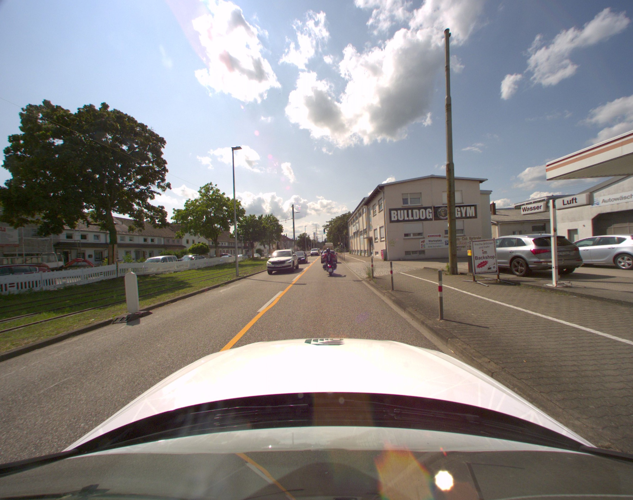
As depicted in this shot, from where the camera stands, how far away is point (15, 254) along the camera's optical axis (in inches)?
994

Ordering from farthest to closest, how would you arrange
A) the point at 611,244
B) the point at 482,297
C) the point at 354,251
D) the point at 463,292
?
1. the point at 354,251
2. the point at 611,244
3. the point at 463,292
4. the point at 482,297

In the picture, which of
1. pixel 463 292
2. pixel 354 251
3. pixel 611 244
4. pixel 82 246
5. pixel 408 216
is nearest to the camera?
pixel 463 292

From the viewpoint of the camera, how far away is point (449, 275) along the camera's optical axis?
33.8 feet

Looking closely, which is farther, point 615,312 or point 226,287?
point 226,287

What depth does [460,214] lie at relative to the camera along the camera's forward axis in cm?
2332

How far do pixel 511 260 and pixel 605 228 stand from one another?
18741 millimetres

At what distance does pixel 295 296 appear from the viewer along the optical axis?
7.84 metres

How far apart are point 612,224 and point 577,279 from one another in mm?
18869

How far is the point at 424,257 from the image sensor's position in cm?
2343

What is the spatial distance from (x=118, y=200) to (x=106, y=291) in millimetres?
9271

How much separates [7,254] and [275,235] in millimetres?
45220

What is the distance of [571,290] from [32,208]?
2406 centimetres

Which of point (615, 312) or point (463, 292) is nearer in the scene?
point (615, 312)

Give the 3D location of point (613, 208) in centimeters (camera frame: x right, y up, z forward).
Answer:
(2302, 313, 1865)

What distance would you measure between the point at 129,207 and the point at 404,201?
934 inches

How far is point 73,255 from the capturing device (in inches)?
1214

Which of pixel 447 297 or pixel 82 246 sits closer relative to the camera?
pixel 447 297

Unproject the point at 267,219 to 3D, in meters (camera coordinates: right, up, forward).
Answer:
(-14.95, 8.06, 65.79)

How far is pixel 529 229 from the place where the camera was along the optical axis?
1683 inches

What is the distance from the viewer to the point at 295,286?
10.2 meters

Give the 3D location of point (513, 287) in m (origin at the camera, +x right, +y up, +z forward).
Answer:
(5.74, -1.16, 7.06)

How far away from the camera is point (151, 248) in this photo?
44225 millimetres
